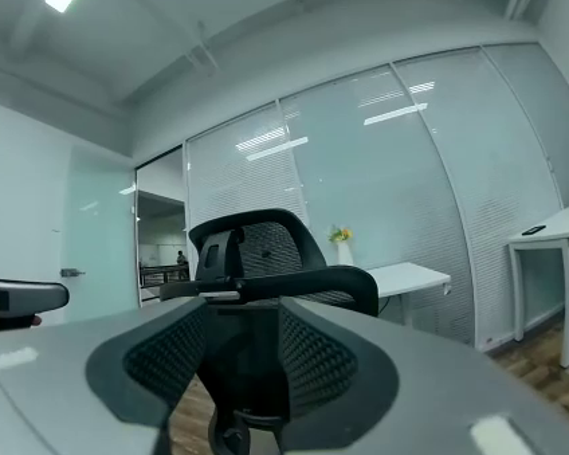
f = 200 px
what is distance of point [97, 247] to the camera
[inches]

61

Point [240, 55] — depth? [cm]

175

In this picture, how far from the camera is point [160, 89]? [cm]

206

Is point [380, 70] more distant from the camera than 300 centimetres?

Nope.

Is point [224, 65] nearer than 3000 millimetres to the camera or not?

Yep.

